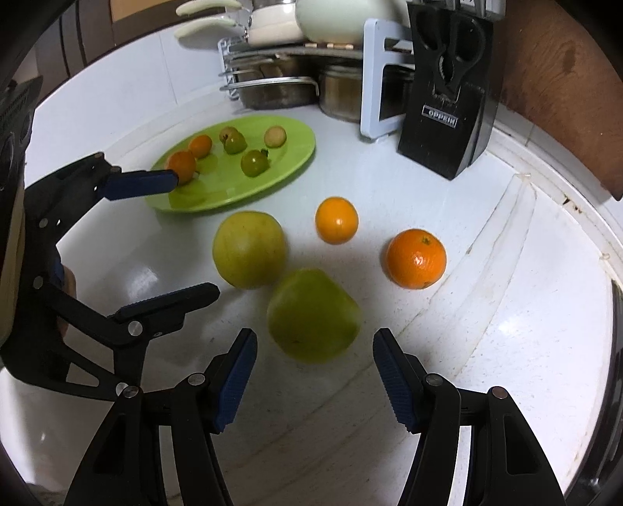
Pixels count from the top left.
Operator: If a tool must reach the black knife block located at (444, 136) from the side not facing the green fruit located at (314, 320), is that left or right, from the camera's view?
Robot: right
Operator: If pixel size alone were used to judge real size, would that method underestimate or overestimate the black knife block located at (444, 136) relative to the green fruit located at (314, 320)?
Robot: underestimate
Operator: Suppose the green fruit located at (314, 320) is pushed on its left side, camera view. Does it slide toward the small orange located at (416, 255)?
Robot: yes
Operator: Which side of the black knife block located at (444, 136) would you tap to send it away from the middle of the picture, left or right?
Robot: left
